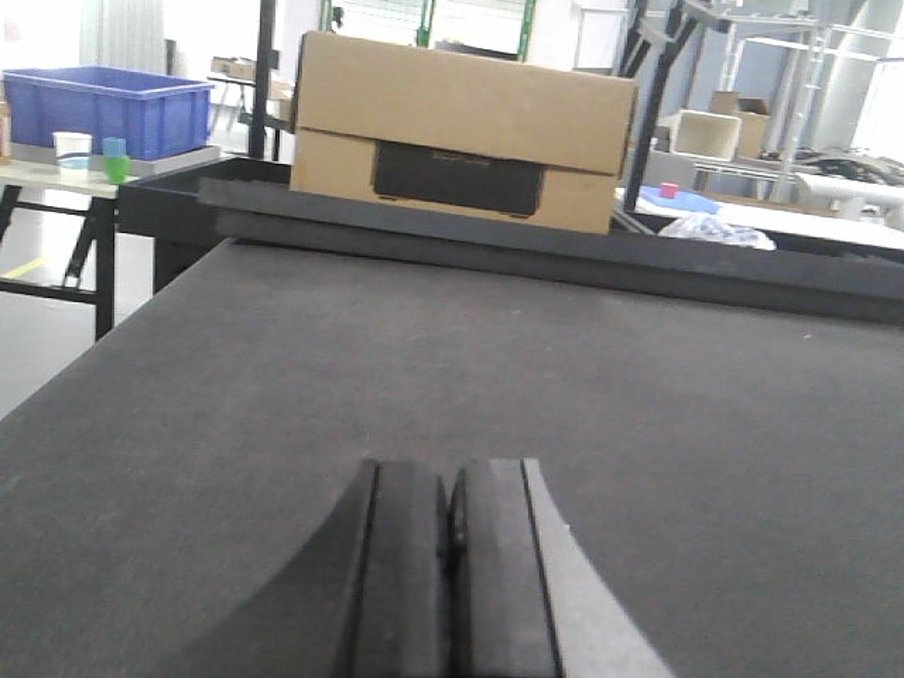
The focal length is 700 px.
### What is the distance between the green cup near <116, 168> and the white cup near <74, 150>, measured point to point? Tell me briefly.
Close to 0.106 metres.

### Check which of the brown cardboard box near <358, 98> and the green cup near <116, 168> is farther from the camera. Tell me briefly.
The green cup is further away.

